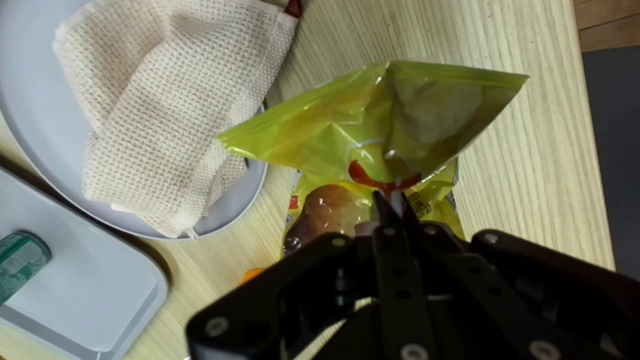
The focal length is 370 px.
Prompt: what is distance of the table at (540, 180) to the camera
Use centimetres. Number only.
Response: 29.1

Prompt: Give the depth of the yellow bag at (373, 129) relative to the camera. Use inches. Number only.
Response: 5.9

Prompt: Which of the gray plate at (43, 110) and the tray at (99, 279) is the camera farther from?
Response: tray

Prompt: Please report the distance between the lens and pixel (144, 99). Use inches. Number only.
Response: 10.7

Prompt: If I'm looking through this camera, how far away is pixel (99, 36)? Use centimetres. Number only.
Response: 26.0

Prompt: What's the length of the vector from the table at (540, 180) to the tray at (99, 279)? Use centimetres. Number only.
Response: 50.8

